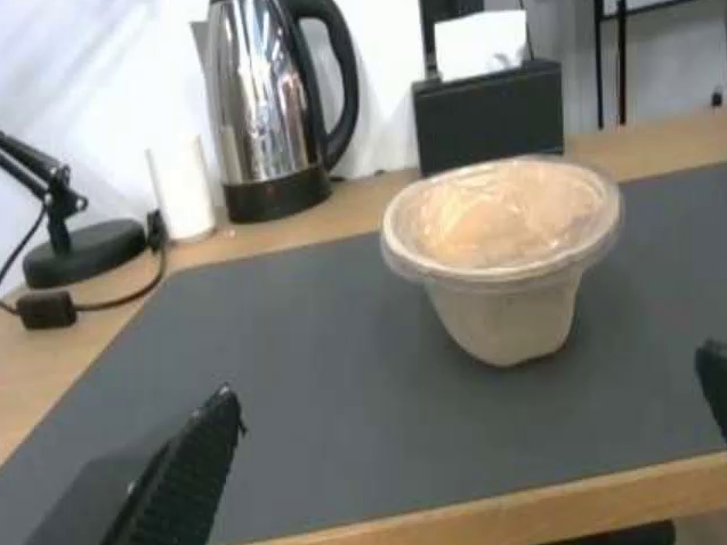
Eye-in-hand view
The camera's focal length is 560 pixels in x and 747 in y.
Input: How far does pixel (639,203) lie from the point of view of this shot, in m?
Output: 0.517 metres.
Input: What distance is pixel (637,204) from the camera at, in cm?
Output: 51.2 centimetres.
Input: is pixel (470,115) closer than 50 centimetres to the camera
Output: No.
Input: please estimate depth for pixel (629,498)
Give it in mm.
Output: 219 millimetres.
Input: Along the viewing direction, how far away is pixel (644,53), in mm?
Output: 2628 millimetres.
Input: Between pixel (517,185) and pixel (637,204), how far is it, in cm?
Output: 17.0 centimetres.
